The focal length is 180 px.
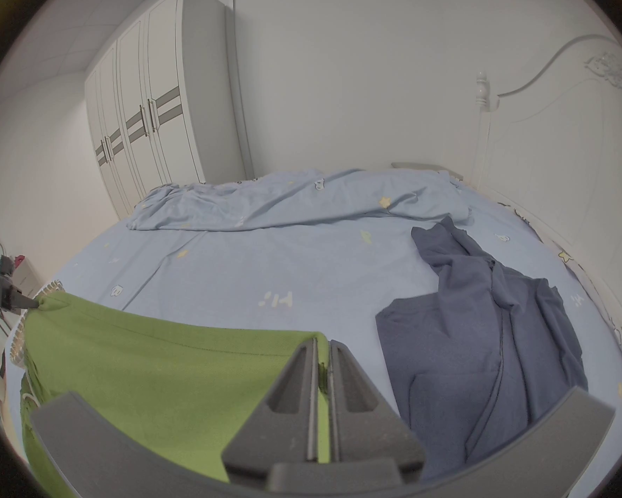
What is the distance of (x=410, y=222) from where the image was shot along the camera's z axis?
1.352 ft

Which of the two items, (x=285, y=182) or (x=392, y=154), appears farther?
(x=392, y=154)

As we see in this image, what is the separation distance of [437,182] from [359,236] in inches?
13.65

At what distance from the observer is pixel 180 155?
3.136 ft

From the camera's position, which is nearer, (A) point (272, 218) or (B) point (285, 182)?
(A) point (272, 218)

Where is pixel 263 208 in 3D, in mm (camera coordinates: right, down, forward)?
(-126, -107, 471)

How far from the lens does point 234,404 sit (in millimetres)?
132

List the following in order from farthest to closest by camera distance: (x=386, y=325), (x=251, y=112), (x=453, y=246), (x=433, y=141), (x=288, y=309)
(x=251, y=112)
(x=433, y=141)
(x=453, y=246)
(x=288, y=309)
(x=386, y=325)

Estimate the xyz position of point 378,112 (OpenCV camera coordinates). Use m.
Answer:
(0.456, -0.933, 1.023)

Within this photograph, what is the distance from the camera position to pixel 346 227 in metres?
0.420

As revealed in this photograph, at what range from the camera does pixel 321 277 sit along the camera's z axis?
11.43 inches

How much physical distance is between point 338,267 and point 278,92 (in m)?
1.415

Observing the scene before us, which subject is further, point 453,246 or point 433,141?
point 433,141

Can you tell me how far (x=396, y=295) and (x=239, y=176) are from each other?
1.484 meters

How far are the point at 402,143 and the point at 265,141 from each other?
1024 millimetres

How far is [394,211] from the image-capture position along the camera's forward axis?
0.440m

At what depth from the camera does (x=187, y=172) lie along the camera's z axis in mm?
1022

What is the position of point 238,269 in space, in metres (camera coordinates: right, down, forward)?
(-0.134, 0.037, 0.326)

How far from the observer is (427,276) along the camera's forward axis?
0.858 ft

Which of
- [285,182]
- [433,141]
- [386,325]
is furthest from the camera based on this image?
[433,141]

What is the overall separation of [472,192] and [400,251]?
1.960 feet

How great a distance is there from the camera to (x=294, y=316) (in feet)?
0.758

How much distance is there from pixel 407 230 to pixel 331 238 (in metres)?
0.180
